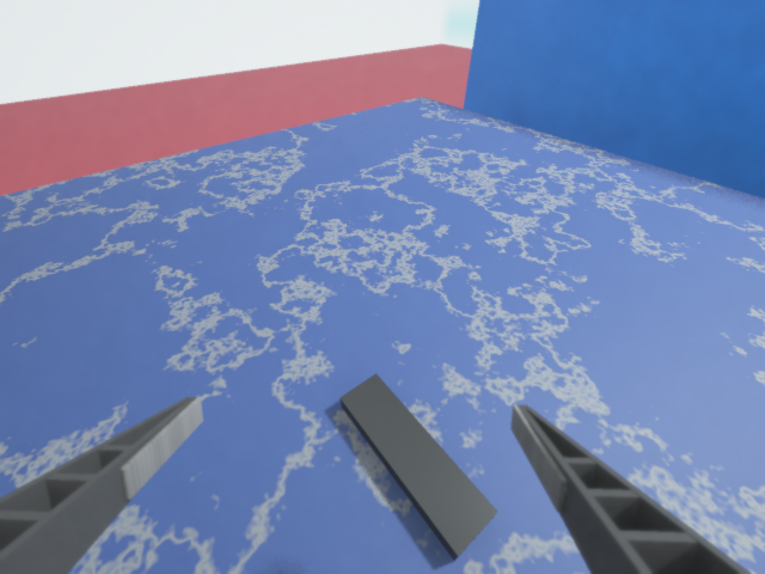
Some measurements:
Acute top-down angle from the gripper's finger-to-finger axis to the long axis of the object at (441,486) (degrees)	50 deg
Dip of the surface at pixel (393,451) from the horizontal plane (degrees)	0 deg
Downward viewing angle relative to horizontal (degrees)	43 deg
